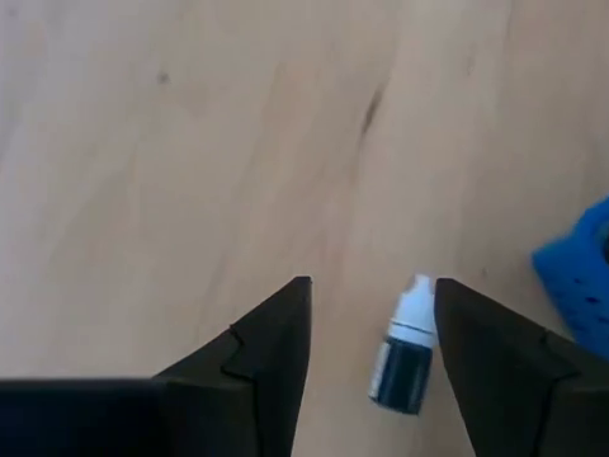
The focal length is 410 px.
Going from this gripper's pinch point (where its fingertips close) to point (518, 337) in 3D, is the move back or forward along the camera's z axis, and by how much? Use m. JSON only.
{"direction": "back", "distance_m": 0.039}

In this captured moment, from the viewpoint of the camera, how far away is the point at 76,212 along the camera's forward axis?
0.561ft

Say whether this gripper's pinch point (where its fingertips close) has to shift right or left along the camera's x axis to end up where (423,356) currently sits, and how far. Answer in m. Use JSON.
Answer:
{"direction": "right", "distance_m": 0.024}

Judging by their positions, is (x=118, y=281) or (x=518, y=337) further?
(x=118, y=281)

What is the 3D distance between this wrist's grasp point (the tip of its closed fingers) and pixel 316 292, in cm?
5.9

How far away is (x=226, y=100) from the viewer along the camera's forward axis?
0.585 feet

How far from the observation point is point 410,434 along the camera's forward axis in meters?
0.155

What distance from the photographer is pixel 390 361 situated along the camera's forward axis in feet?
0.494

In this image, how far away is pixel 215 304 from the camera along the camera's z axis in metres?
0.164

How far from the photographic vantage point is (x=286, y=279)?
0.544 feet

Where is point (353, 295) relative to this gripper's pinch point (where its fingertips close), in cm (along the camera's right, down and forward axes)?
(0.0, 0.9, 5.6)

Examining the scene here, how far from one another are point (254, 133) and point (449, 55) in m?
0.095

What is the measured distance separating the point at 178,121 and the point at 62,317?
0.292ft

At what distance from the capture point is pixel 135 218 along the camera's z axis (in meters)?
0.170

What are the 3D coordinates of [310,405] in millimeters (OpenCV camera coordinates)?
(2, 68, 158)

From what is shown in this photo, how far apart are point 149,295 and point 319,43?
0.128 metres

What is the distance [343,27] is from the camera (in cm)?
18.4

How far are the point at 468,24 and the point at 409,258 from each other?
0.370ft

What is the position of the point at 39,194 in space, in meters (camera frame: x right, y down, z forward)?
(-0.105, -0.013, 0.173)

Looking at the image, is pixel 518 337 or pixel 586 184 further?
pixel 586 184

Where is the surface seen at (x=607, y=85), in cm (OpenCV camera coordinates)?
(14.1, -6.6, 17.8)

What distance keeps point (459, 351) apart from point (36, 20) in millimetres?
213

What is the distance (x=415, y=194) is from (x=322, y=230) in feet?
0.138

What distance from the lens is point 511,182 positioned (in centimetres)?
17.1

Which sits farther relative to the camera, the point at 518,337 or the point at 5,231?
the point at 5,231
